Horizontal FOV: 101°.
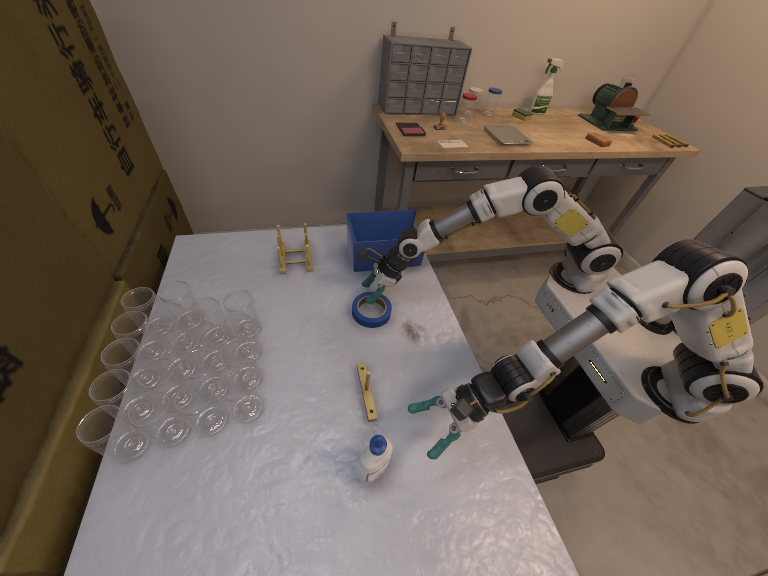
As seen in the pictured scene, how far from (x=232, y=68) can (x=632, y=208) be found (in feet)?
7.928

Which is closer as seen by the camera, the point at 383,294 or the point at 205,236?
the point at 383,294

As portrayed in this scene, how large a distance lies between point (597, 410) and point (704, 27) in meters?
2.281

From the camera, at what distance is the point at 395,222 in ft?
3.565

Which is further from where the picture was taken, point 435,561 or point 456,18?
point 456,18

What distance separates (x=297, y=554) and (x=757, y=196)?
111.6 cm

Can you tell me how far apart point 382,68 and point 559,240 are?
1.511m

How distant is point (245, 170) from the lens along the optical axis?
1837 mm

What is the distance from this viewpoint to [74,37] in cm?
75.0

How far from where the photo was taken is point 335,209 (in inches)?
85.27

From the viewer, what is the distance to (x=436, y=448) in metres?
0.570

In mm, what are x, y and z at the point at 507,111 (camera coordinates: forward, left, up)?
(1860, -722, 1032)

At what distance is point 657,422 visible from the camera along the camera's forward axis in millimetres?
1572

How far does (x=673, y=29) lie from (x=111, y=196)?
9.316ft

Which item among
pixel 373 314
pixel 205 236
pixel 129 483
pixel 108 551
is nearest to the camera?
pixel 108 551

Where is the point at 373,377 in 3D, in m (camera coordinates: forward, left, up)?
(0.775, 0.026, -0.218)

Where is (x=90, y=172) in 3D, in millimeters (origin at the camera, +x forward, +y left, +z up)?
(754, 696, 274)

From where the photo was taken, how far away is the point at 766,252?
645 mm

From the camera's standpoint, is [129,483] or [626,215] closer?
[129,483]

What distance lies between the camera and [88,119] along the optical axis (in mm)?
767

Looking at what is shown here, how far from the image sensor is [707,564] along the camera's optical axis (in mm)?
1201

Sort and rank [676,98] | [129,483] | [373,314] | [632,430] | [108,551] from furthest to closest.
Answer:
1. [676,98]
2. [632,430]
3. [373,314]
4. [129,483]
5. [108,551]

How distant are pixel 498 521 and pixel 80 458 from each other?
791 mm
